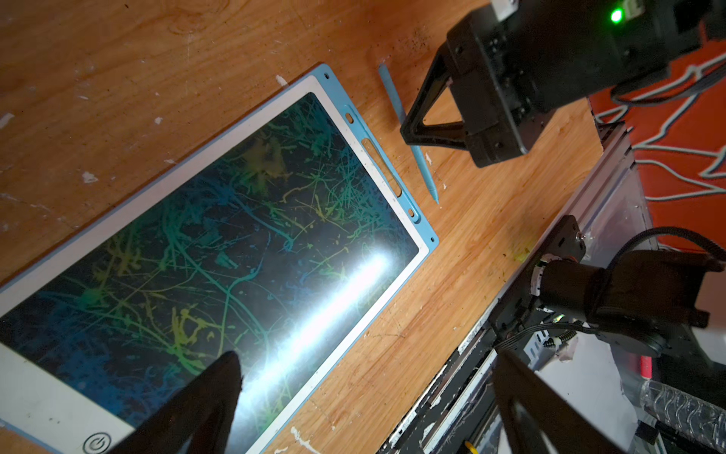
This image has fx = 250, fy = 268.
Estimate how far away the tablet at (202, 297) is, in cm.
17.7
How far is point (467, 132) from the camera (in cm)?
14.6
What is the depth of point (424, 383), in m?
0.27
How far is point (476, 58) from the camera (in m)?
0.12
